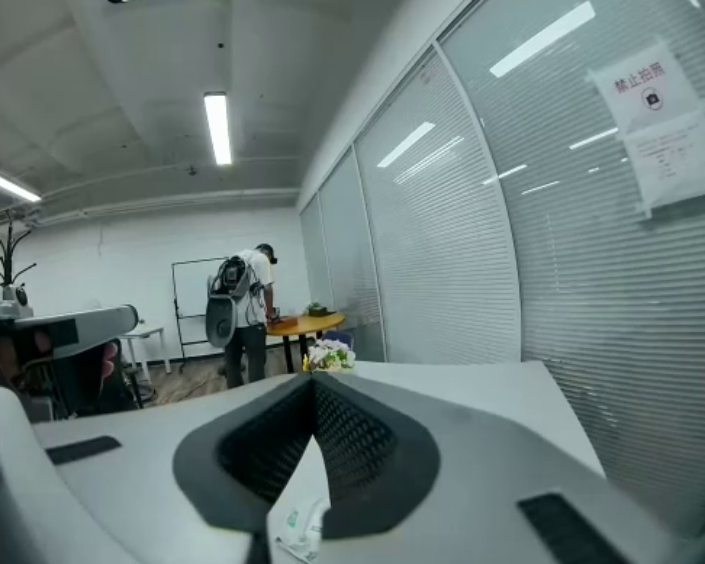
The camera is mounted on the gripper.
Operator: Tell me the distance from the camera to point column 176, row 297.
Robot: 2.99m
Operator: Tell me the distance from the camera to point column 324, row 147.
Robot: 2.41m
Operator: Tell me the distance from the camera to point column 167, row 119.
Robot: 2.08m
